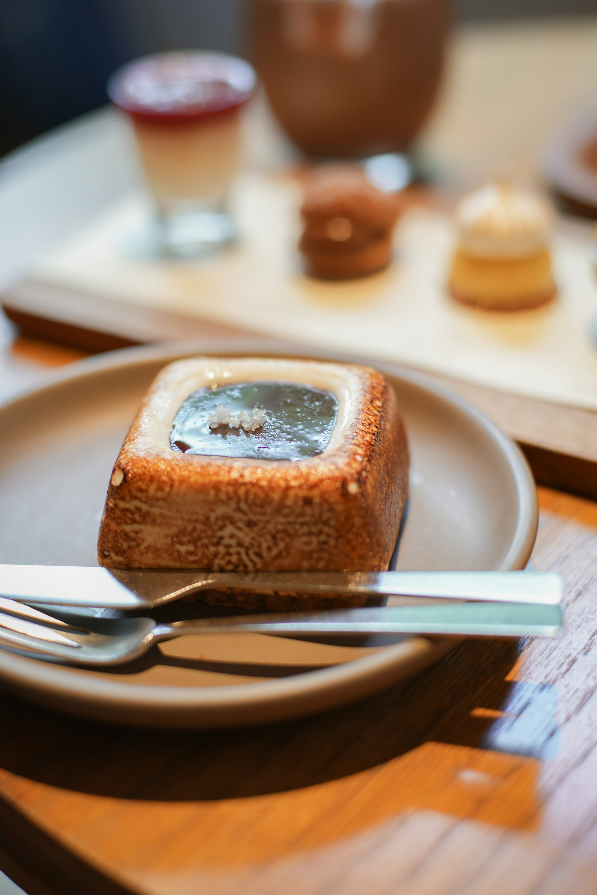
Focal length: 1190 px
Width of the small chocolate pastry please.
Somewhere near 1.2 inches.

How far does the sugar crumble topping extend at its longest?
I'd say 0.5 inches.

Before I go further, how long is the shot glass dessert?
2.9 inches.

